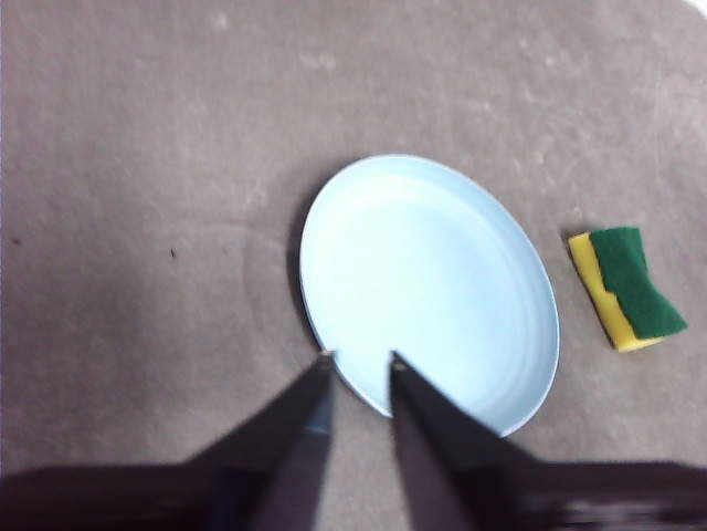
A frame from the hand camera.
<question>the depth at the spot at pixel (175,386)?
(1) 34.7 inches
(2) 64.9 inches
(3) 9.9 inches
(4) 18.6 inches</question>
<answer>(3) 9.9 inches</answer>
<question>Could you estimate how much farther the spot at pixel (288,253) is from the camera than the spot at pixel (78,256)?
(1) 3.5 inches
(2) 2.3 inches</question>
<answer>(2) 2.3 inches</answer>
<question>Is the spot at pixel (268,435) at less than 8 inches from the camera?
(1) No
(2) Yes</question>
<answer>(2) Yes</answer>
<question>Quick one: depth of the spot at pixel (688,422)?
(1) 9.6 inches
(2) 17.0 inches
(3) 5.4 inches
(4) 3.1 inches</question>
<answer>(2) 17.0 inches</answer>
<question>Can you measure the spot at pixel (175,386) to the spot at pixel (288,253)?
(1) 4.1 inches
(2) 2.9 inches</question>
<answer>(1) 4.1 inches</answer>
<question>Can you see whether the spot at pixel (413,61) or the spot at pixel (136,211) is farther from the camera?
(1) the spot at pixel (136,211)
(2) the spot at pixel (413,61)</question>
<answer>(2) the spot at pixel (413,61)</answer>
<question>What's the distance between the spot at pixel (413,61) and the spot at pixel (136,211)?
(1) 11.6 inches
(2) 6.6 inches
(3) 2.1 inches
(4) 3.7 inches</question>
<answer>(1) 11.6 inches</answer>
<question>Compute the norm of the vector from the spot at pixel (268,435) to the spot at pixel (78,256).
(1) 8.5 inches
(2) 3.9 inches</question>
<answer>(1) 8.5 inches</answer>
